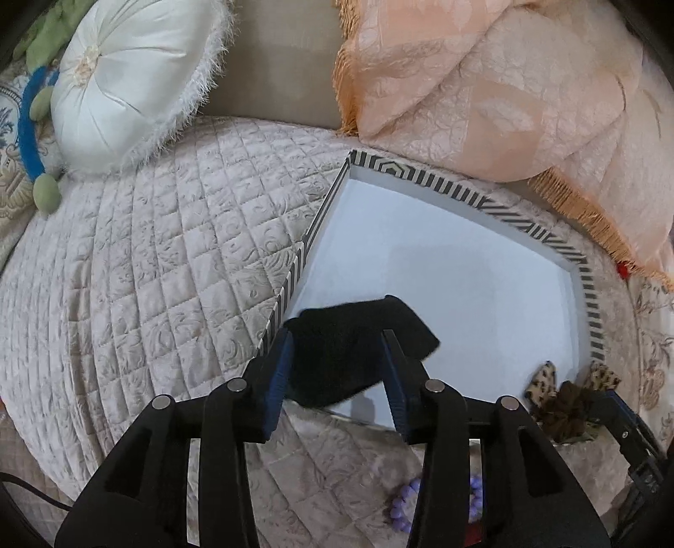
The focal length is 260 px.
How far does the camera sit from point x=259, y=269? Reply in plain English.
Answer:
About 20.8 cm from the camera.
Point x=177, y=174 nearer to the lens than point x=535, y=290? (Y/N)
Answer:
N
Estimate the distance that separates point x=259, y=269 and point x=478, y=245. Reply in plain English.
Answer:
Roughly 21.4 cm in a straight line.
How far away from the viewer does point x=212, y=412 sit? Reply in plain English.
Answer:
I'd say 6.2 cm.
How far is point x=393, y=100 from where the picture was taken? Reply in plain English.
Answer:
Its depth is about 25.5 cm.
